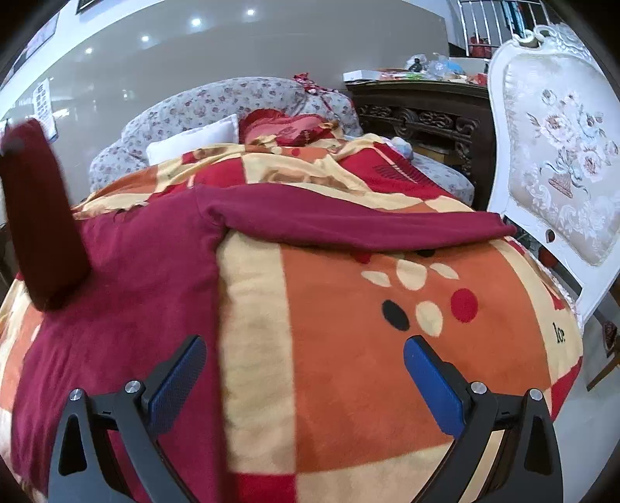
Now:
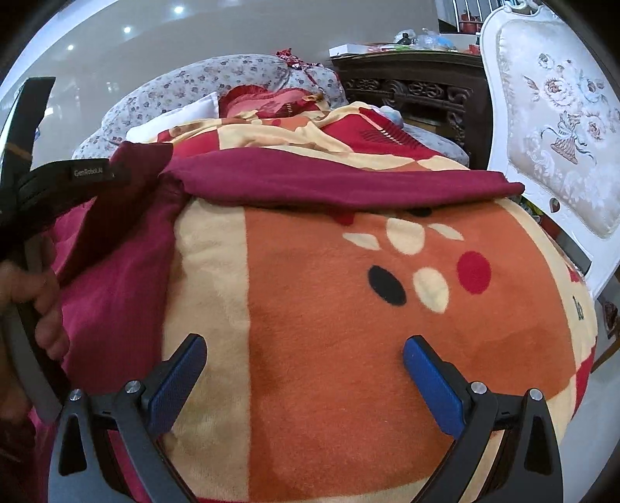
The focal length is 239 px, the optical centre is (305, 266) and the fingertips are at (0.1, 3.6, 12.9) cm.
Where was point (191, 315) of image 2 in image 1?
[241, 333]
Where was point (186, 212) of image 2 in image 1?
[227, 244]
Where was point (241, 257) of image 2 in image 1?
[281, 288]
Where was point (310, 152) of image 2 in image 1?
[332, 192]
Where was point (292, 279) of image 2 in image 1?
[323, 307]
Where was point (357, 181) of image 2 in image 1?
[374, 224]
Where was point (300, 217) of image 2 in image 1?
[326, 255]
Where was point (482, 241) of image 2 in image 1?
[473, 279]
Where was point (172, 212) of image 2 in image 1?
[214, 243]
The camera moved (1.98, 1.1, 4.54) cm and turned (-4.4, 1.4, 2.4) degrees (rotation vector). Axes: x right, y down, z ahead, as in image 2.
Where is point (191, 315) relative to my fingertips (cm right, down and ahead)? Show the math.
Same point in image 1: (241, 333)
Lens distortion: too large to triangulate
Depth ≈ 13.7 cm
Right of the camera ≈ -7.2 cm
Down from the camera ≈ 3.1 cm
Offset = (right, down, depth) − fingertips = (-7.2, 3.1, 13.7) − (0.1, 3.6, 12.9) = (-7.3, -0.5, 0.8) cm
Between the fingers? no
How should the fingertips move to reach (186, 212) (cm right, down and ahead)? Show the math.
Same point in image 1: (227, 244)
Lens distortion: too large to triangulate
Depth ≈ 20.5 cm
Right of the camera ≈ -11.5 cm
Down from the camera ≈ -5.2 cm
Offset = (right, down, depth) − fingertips = (-11.5, -5.2, 20.5) − (0.1, 3.6, 12.9) = (-11.6, -8.8, 7.6) cm
Between the fingers? no
